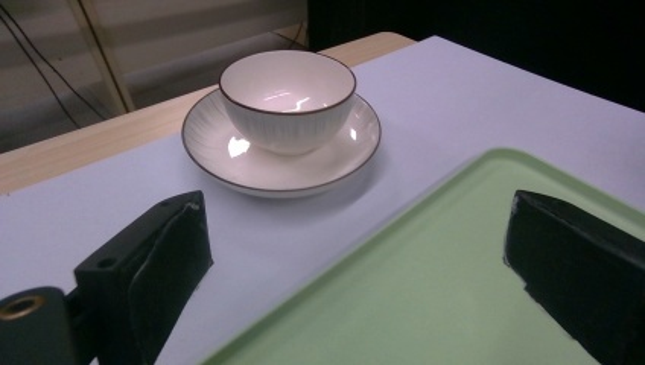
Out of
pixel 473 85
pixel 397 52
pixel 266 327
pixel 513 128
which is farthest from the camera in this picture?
pixel 397 52

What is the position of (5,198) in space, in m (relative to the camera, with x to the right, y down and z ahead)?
(-0.262, 0.013, 0.271)

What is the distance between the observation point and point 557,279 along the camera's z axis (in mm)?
76

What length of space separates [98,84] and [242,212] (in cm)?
133.7

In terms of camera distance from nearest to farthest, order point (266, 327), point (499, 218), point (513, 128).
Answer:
point (266, 327) < point (499, 218) < point (513, 128)

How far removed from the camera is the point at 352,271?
230 mm

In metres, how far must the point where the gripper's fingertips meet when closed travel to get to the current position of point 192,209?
0.052

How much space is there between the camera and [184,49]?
141.2cm

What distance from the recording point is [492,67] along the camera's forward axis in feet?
1.553

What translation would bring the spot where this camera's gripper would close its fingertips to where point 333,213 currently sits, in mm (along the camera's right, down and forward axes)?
(0, 18, 160)

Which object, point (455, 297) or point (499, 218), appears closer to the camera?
point (455, 297)

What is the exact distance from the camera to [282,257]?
0.795 feet

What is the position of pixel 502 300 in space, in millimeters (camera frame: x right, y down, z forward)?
(121, 79, 221)

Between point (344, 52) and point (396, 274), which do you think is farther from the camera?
point (344, 52)

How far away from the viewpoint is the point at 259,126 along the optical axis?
0.253m

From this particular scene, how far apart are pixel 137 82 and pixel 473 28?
4.268 ft

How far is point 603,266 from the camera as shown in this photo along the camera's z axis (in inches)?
2.59

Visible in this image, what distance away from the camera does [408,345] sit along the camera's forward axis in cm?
19.8

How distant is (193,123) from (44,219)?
0.455 feet

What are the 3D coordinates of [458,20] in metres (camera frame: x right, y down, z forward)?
(0.298, -0.356, 0.720)

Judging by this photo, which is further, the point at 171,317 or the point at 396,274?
the point at 396,274

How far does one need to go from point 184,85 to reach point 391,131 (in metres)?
1.472

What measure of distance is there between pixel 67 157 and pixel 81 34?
42.85 inches

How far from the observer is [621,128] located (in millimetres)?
375

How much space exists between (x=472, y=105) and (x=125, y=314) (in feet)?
1.373

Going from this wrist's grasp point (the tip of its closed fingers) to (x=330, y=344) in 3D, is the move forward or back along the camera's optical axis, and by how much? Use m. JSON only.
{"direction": "forward", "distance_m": 0.082}

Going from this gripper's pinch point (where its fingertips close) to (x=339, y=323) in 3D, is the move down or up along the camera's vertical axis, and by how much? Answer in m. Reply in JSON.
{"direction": "down", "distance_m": 0.080}
